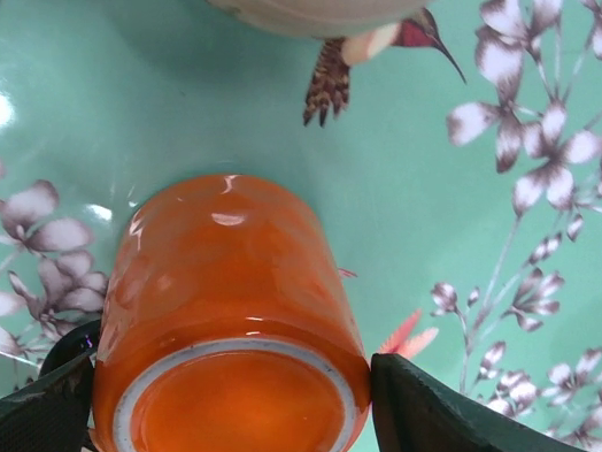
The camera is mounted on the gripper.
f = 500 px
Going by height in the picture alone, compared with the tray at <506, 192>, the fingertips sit lower.
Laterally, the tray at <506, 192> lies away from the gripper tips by 0.119m to the right.
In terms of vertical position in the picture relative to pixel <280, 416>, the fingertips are further up.
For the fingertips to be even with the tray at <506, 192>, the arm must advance 0.103m.
